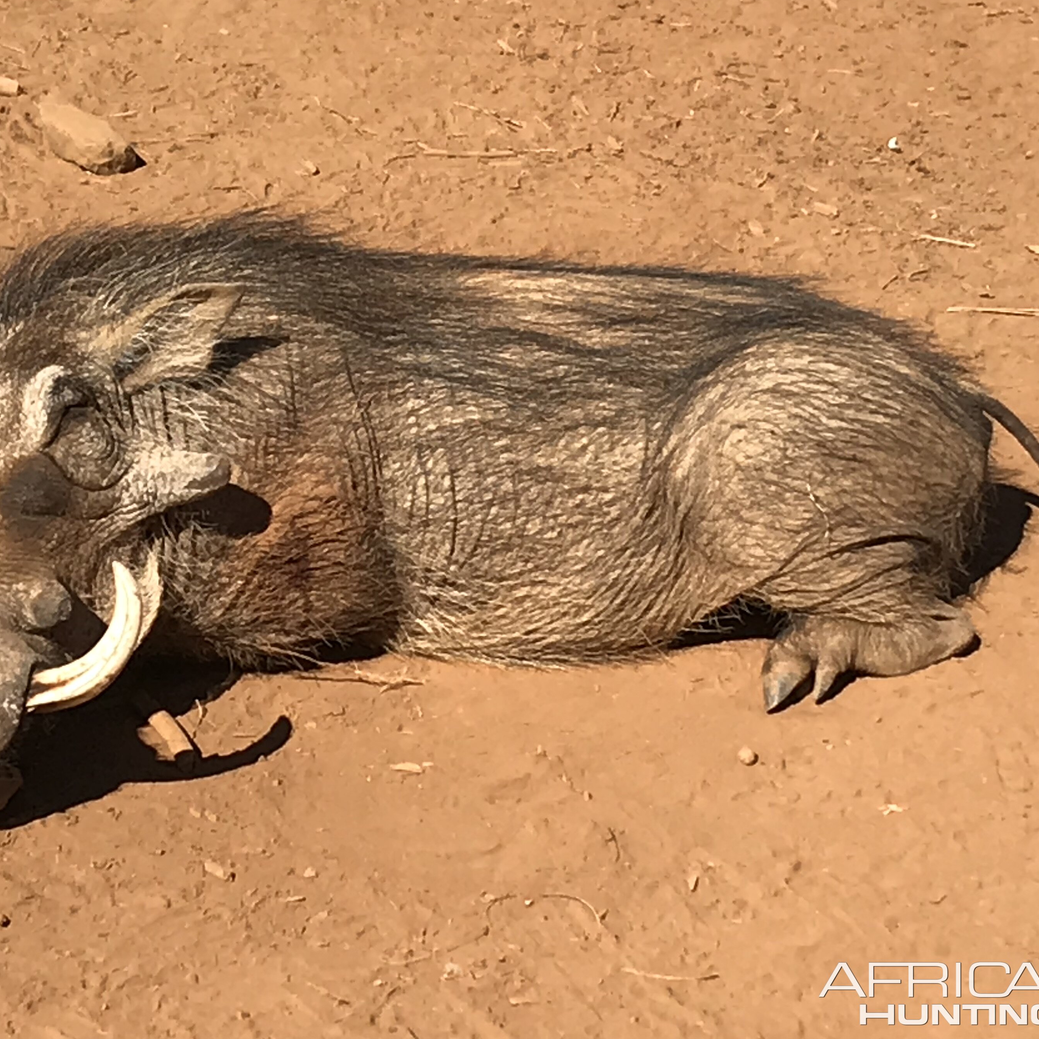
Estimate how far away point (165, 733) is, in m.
4.445
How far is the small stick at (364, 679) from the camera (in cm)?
474.2
